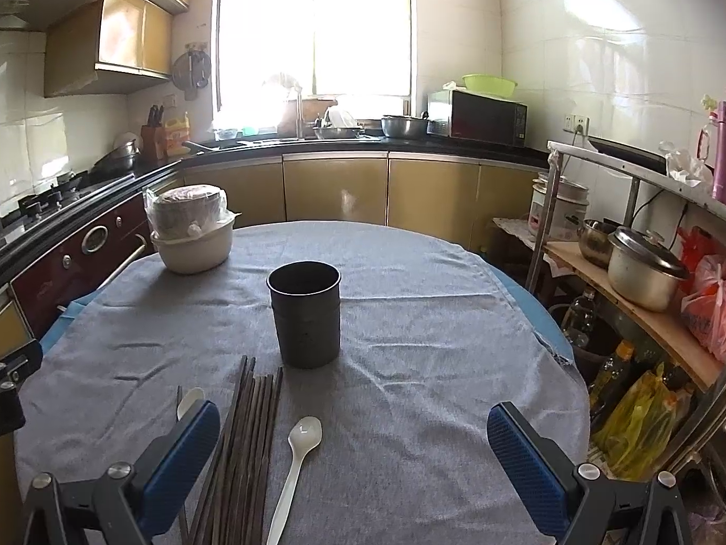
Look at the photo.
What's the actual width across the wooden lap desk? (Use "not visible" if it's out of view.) not visible
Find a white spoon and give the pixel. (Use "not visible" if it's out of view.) (296, 473)
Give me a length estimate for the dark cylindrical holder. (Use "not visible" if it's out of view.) 12.8 cm
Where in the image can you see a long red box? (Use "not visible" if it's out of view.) not visible
